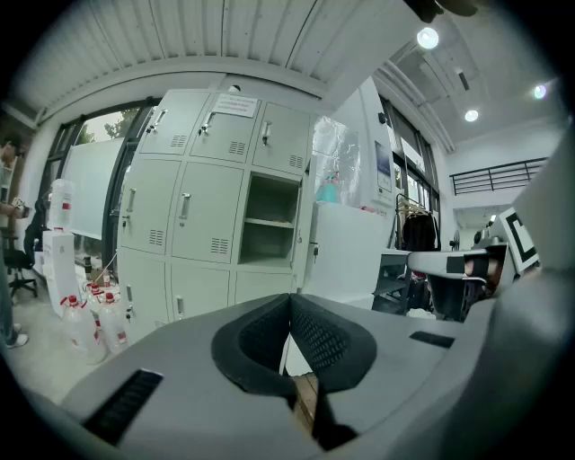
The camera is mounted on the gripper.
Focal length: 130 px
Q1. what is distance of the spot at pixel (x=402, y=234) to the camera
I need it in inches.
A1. 71.1 in

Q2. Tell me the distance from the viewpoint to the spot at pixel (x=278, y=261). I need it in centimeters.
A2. 76.4 cm

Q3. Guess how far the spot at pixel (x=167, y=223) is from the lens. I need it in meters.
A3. 0.486 m

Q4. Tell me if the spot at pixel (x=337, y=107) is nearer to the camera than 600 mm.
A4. Nope

